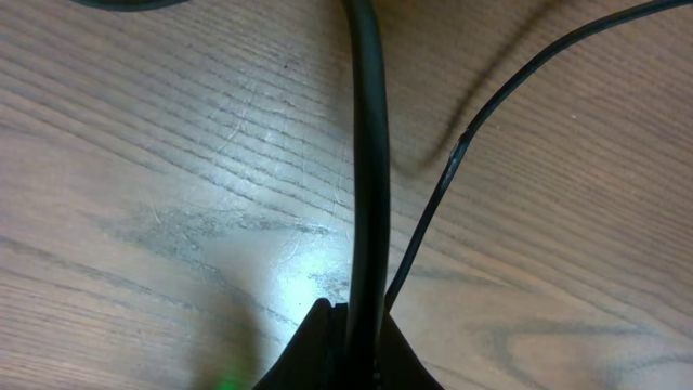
[request] Can you tell how far pixel (112,280) is from the camera?
[a] 35 cm
[b] 11 cm
[c] 6 cm
[d] 19 cm
[reply] d
[request] Can you tell how far pixel (527,102) is from the camera?
[a] 51 cm
[b] 24 cm
[c] 35 cm
[d] 16 cm
[reply] d
[request] Can you tell how far pixel (495,102) is from the camera?
[a] 10 cm
[b] 16 cm
[reply] b
